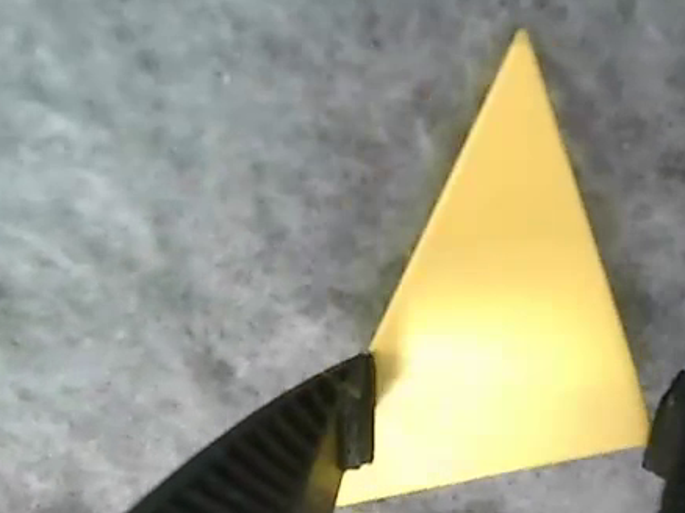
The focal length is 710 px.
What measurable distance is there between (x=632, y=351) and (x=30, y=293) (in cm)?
10.5

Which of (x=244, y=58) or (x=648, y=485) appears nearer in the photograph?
(x=244, y=58)

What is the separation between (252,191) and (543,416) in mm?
61

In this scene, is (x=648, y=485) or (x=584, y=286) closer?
(x=584, y=286)

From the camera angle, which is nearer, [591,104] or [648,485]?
[591,104]

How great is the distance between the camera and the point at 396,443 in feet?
0.413

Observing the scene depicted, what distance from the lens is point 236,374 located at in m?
0.132

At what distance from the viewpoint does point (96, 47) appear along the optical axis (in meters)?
0.108

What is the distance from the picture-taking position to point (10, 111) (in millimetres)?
114

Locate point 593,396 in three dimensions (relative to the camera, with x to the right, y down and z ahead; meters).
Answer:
(0.041, 0.023, 0.115)

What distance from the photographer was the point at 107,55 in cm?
10.9

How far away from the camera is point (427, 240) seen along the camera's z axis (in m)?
0.112

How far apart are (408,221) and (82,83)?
0.054 m

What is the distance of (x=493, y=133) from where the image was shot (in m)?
0.104

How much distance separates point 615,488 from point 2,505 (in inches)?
4.86

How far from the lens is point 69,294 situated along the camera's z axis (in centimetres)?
12.8

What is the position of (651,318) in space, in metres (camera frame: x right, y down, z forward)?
(0.052, 0.010, 0.117)

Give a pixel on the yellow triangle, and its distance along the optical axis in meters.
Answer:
(504, 308), 0.113 meters
